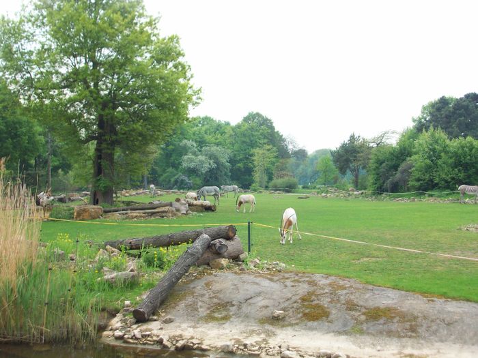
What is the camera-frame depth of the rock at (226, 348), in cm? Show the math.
Edge pixels: (220, 347), (233, 347)
Physical size across the view ≈ 17.7 cm
Apparent size = 233 − 220 = 13 px
Focal length ≈ 430 px
Distance from the camera = focal length × physical size / apparent size = 430 × 17.7 / 13 = 585.5 cm
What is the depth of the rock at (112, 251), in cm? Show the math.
Edge pixels: (105, 247), (119, 254)
Physical size across the view ≈ 34.9 cm
Apparent size = √((119 − 105)² + (254 − 247)²) = 16 px
Distance from the camera = focal length × physical size / apparent size = 430 × 34.9 / 16 = 937.9 cm
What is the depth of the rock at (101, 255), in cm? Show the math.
Edge pixels: (94, 258), (109, 258)
Physical size across the view ≈ 28.8 cm
Apparent size = 109 − 94 = 15 px
Distance from the camera = focal length × physical size / apparent size = 430 × 28.8 / 15 = 825.6 cm
